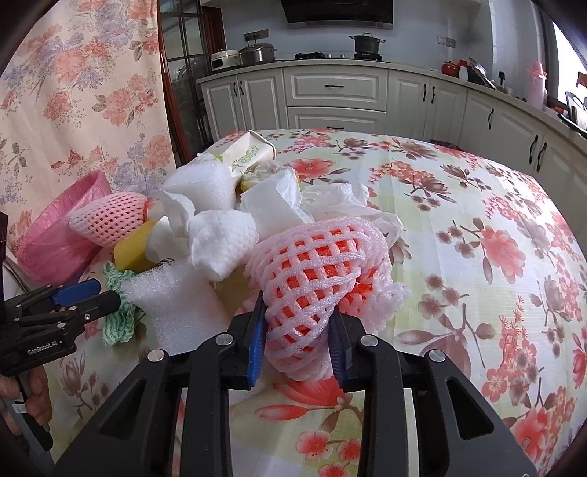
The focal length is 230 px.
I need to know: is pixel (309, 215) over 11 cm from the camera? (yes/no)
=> yes
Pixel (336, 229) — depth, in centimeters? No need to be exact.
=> 10 cm
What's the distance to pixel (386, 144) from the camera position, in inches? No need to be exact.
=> 15 in
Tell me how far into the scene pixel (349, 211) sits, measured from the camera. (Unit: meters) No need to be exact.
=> 0.15 m
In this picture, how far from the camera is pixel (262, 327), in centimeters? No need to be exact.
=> 9 cm
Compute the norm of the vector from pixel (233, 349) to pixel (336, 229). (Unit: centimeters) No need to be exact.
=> 7 cm
